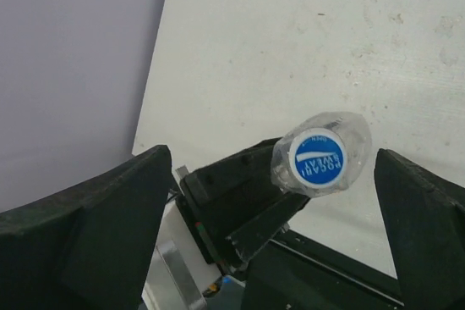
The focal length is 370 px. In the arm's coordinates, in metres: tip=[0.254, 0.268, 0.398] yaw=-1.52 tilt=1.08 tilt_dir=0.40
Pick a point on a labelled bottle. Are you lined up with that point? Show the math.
Labelled bottle: pixel (320, 155)
Spot straight below the gripper: (314, 150)
Gap right in the image ≈ 0.002 m
Gap up in the image ≈ -0.003 m
Image right, in the arm's axes = (cos(yaw), sin(yaw)) = (cos(-1.52), sin(-1.52)) = (0.051, -0.999)
Image up, in the arm's axes = (-sin(yaw), cos(yaw)) = (0.999, 0.051)
Move = gap right × image right + gap up × image up = 0.002 × (0.051, -0.999) + (-0.003) × (0.999, 0.051) = (-0.003, -0.002) m
New position = tip + move = (0.254, 0.268) + (-0.003, -0.002) = (0.251, 0.266) m
Distance to move = √((-0.003)² + (-0.002)²) = 0.004 m
Lined up (within 0.02 m)? 0.004 < 0.02, so yes
